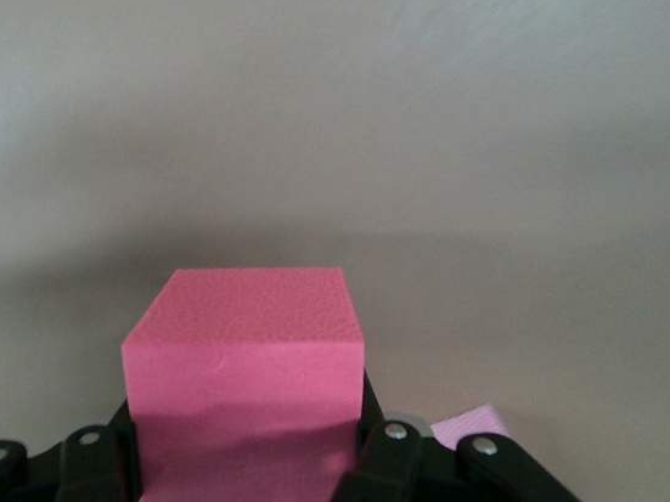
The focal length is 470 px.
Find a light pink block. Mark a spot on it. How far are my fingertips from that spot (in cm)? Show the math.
Where the fingertips would meet: pixel (256, 383), depth ≈ 16.4 cm
Light pink block: pixel (242, 359), depth ≈ 11.9 cm
Forward = object depth - fingertip depth = 11.9 - 16.4 = -4.5 cm
Right of the fingertips ≈ -0.1 cm
Down from the fingertips ≈ -2.2 cm
Straight-line distance = √(forward² + right² + down²) = √((-4.5)² + (-0.1)² + (-2.2)²) = 5.0 cm
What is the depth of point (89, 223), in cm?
27.6
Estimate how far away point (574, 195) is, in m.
0.25
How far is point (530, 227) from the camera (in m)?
0.26
